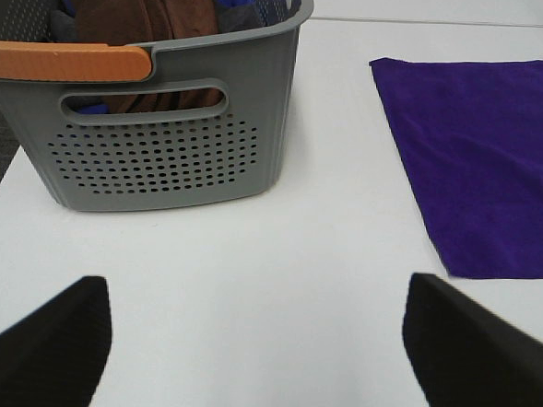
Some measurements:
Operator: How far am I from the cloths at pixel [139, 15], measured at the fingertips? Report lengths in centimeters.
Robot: ~42.9 cm
